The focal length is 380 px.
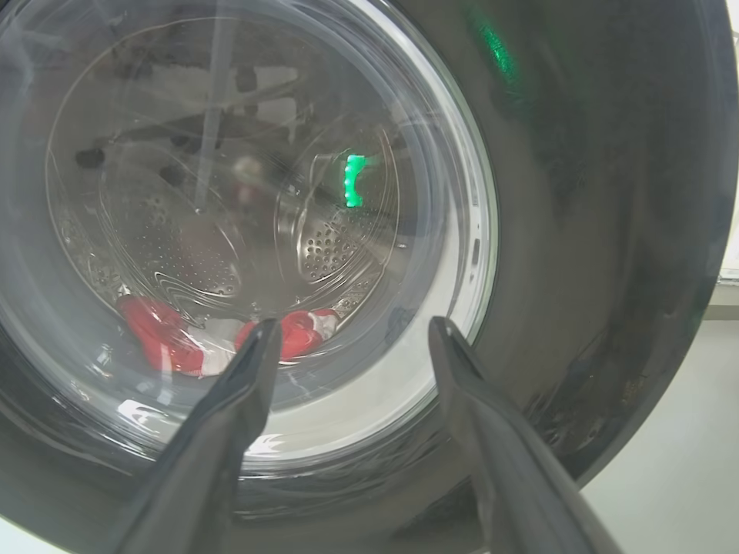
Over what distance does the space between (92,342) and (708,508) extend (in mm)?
1018

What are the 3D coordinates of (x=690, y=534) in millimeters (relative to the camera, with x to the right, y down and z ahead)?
(560, 448, 617)

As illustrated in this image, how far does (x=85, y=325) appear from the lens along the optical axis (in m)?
0.28

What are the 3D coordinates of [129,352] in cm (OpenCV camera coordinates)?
(-20.4, 6.4, 30.6)

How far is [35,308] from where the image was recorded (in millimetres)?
257

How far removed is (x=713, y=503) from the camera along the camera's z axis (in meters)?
0.69

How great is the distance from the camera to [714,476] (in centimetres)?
75.0

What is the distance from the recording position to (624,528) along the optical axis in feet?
1.99

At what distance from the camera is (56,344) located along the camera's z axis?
269 mm

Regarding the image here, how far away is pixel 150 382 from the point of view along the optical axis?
0.31 metres

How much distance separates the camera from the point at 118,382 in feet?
0.96

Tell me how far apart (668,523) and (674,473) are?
0.527 feet

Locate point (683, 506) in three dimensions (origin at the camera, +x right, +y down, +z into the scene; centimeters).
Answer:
(58.9, 43.0, 67.1)

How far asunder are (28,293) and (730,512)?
3.631 ft

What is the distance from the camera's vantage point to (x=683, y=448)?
822mm
